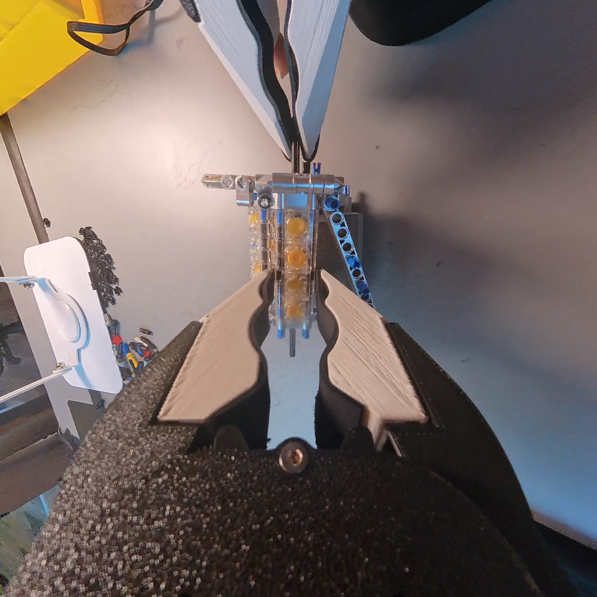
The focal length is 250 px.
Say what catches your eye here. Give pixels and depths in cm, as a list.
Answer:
- pale grey table (468, 200): 15.8 cm

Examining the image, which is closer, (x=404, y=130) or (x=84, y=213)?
(x=404, y=130)

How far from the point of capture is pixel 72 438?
0.473 meters

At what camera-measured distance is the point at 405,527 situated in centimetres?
4.3

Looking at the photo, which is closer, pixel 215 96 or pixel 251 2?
pixel 251 2

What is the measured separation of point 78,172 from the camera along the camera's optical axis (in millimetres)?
296

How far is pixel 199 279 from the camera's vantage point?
0.856 feet

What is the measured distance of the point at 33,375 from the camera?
211.9 cm

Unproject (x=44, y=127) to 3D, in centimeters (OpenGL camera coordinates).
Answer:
(-30.5, 20.6, -30.1)

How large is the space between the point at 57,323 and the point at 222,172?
36.2 cm

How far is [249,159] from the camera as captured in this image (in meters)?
0.210

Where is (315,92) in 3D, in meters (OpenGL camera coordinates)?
(0.008, 0.092, -0.112)

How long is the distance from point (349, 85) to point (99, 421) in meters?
0.221

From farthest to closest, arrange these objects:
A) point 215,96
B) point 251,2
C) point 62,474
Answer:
1. point 62,474
2. point 215,96
3. point 251,2

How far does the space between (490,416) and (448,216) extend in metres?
0.145

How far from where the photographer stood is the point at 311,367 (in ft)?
0.760

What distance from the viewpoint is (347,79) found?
0.169 meters

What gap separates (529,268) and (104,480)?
0.706 ft
